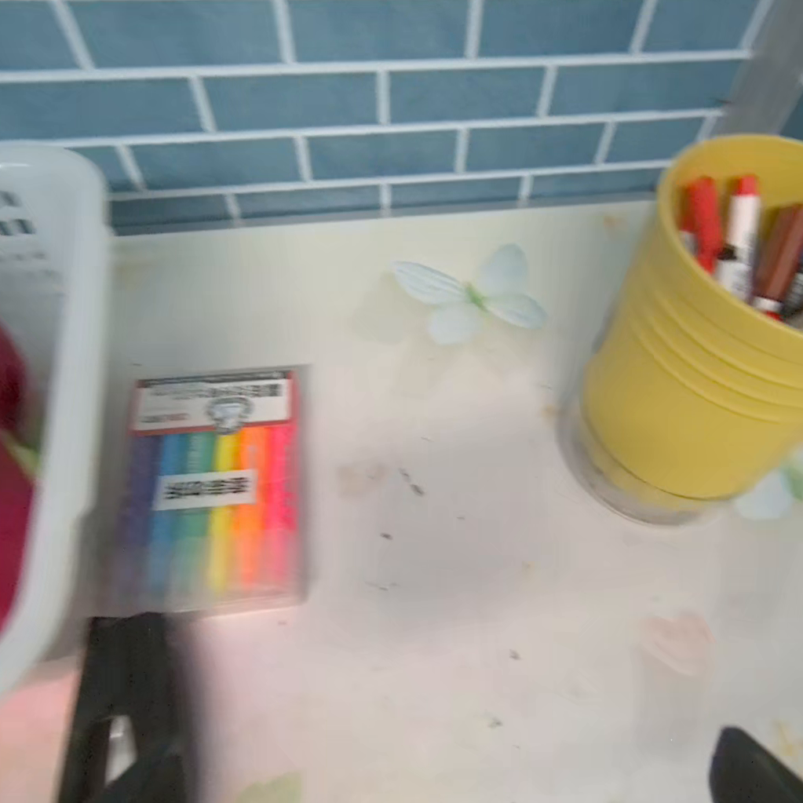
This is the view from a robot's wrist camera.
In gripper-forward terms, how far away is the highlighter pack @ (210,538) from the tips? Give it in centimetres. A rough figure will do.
Only counting the approach direction, the highlighter pack @ (210,538) is forward of the fingertip plane by 17 centimetres.
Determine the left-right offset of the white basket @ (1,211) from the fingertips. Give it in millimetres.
The side-to-side move that centers the gripper on the white basket @ (1,211) is 242 millimetres left.
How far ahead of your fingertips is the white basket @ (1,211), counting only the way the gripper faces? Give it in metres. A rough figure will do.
Measured along the approach axis, the fingertips are short of the white basket @ (1,211) by 0.25 metres.
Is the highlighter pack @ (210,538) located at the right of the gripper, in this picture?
no
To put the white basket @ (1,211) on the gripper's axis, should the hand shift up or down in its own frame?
In gripper coordinates, pointing straight at the white basket @ (1,211) requires the gripper to move up.
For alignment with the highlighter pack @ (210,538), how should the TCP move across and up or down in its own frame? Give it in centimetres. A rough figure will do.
The alignment correction needed for the highlighter pack @ (210,538) in the gripper's frame is 12 centimetres left and 8 centimetres down.
